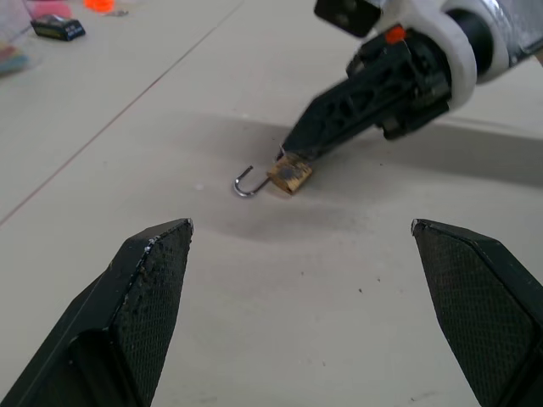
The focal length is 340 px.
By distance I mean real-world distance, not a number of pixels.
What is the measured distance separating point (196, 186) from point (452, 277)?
0.529ft

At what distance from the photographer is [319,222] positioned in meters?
0.193

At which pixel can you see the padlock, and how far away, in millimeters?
(291,175), 219 millimeters

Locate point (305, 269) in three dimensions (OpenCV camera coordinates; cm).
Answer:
(1.7, 3.3, 17.3)

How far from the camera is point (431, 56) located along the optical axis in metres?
0.157

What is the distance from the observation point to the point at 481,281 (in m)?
0.069

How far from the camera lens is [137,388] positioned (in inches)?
2.48

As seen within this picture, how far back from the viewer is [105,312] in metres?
0.059

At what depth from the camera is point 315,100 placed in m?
0.172

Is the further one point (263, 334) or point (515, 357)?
point (263, 334)

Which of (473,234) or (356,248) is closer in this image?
(473,234)

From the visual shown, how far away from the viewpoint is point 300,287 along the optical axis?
0.165 meters

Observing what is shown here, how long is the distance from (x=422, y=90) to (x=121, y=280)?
6.09 inches

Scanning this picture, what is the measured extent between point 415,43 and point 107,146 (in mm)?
209

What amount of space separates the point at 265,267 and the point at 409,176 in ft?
0.381

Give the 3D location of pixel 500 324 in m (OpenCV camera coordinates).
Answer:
(0.045, 0.024, 0.065)

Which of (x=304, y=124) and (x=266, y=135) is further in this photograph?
(x=266, y=135)

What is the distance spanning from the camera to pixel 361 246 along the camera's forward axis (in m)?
0.183
